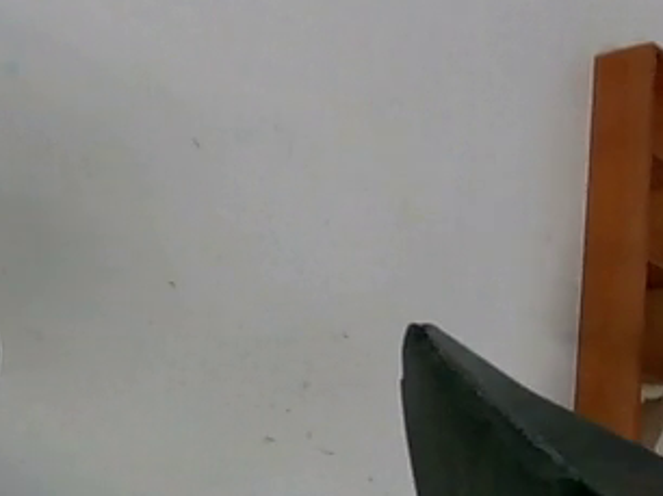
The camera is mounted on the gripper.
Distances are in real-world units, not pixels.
the spot at 122,248 to the spot at 518,150 straight line: 33.6 cm.
depth reading for the spot at 531,174: 64.5 cm.
closer to camera (the spot at 518,150 vs the spot at 94,308): The spot at 94,308.
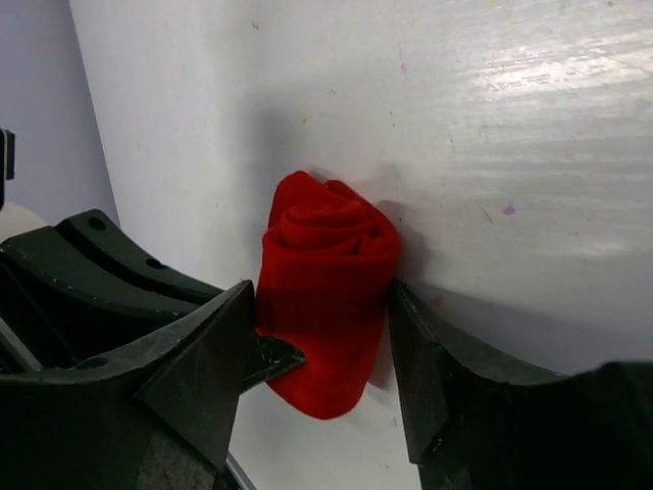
the spot at 112,135 to the spot at 228,18 straight line: 38.2 cm.
depth reading for the spot at 48,71: 56.0 cm.
closer to camera (the spot at 473,383 vs the spot at 228,18): The spot at 473,383.
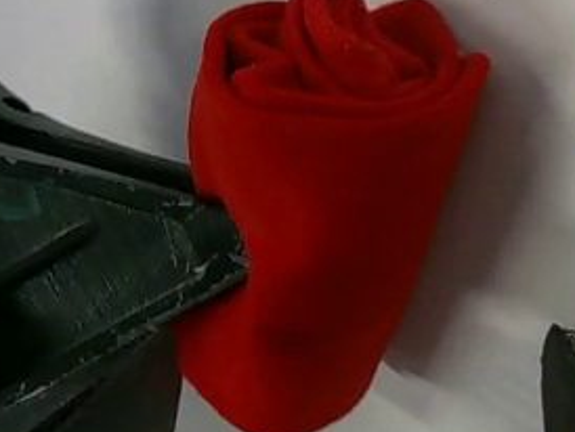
the spot at 427,242 to the spot at 393,210 straight line: 1.8 cm.
depth reading for the spot at 290,324: 15.6 cm.
